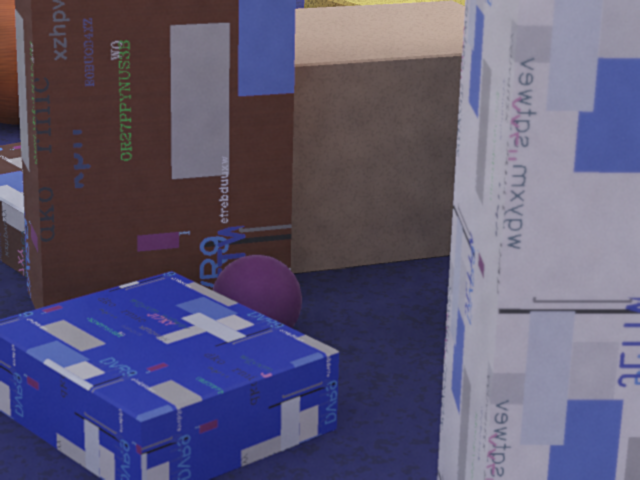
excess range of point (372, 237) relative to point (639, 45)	284 millimeters
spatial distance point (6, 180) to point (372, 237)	145 millimeters
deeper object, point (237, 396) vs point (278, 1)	Point (278, 1)
